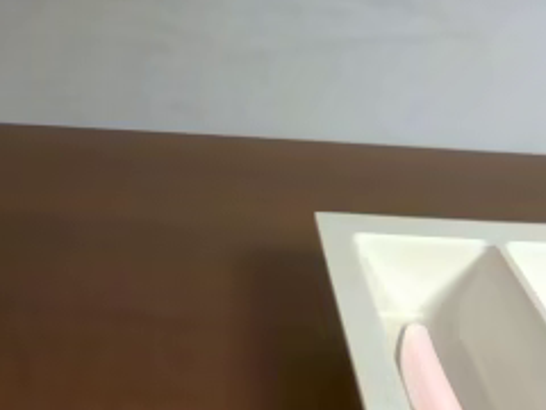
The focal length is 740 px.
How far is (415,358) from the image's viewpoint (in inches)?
15.45

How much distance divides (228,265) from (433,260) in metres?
0.117

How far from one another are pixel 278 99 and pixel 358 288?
282mm

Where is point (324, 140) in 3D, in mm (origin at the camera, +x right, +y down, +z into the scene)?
(39, -53, 631)

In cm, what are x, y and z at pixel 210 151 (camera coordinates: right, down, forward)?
(-5.1, -4.2, 59.2)

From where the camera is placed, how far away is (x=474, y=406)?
366 millimetres

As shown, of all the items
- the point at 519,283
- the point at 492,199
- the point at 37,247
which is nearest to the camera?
the point at 519,283

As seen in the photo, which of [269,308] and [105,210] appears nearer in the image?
[269,308]

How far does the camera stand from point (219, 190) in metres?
0.537

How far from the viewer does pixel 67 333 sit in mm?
374

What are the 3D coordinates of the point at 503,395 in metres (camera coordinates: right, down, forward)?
(0.105, 0.089, 0.363)

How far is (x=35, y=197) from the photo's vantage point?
0.498 m

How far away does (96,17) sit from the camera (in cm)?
57.1

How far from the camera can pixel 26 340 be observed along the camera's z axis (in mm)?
365

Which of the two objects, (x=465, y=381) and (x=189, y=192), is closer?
(x=465, y=381)

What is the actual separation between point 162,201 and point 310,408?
0.687ft

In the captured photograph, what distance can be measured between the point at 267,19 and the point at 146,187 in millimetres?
164

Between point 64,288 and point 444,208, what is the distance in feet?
0.908

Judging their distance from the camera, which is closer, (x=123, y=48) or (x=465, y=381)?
(x=465, y=381)

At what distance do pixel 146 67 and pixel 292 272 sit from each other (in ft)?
0.766

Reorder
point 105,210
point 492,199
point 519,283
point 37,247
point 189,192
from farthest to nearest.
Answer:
point 492,199 > point 189,192 > point 105,210 > point 37,247 > point 519,283

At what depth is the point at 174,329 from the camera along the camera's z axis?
0.390m

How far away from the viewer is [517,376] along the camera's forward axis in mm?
356
